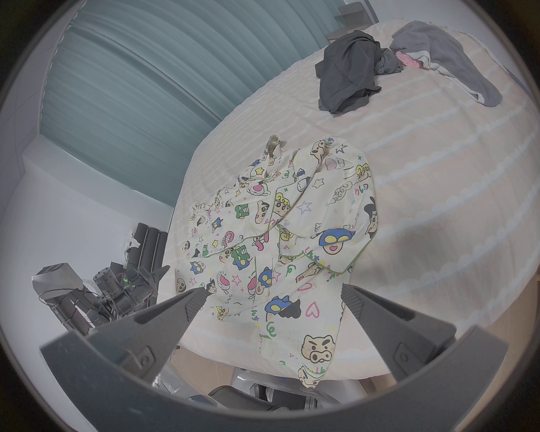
Of the spot at pixel column 176, row 117 and the spot at pixel column 401, row 245, the one in front from the camera's view is the spot at pixel column 401, row 245.
Of the spot at pixel column 201, row 111 and the spot at pixel column 148, row 245, the one in front from the camera's view is the spot at pixel column 201, row 111.
Of the spot at pixel column 164, row 222 and the spot at pixel column 165, row 104, the one in front from the camera's view is the spot at pixel column 165, row 104.
The z-distance from the camera to the spot at pixel column 361, row 272 is 16.8cm.
